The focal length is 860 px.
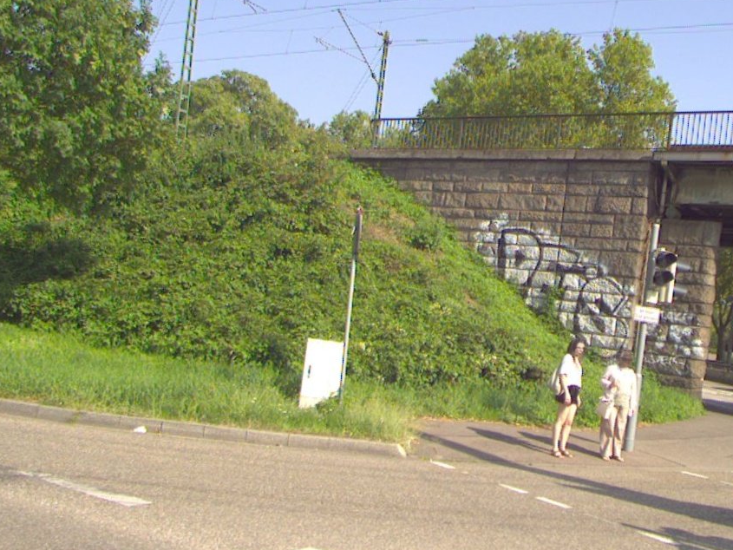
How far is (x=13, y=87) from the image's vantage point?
14.8 m

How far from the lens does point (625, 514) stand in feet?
27.2

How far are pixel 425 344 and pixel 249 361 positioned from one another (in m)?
3.28

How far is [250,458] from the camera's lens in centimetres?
962

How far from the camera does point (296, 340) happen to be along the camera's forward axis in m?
16.3

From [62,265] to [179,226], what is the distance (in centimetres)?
272

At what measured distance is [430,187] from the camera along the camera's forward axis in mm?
25922

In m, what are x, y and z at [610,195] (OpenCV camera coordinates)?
(6.50, -2.04, 22.42)

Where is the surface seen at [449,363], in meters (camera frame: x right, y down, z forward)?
(1.59, 1.60, 16.10)

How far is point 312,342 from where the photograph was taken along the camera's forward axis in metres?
15.9

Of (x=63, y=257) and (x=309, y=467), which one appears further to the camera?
(x=63, y=257)

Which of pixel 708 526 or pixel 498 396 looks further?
pixel 498 396

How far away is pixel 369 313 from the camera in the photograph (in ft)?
57.1

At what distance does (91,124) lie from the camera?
16777 millimetres

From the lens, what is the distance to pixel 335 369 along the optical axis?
1292 centimetres

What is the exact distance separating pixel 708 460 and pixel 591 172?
1105 centimetres

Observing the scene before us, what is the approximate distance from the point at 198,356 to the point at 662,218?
1327 centimetres

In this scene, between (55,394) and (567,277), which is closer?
(55,394)

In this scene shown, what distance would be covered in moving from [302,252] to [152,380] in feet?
27.2

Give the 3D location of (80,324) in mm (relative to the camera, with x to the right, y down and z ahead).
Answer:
(-5531, 956, 17557)

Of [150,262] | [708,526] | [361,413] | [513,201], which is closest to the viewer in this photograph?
[708,526]

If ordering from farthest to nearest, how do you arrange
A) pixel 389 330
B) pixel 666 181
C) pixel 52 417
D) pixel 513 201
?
pixel 513 201
pixel 666 181
pixel 389 330
pixel 52 417

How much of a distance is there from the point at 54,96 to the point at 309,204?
7.53 metres
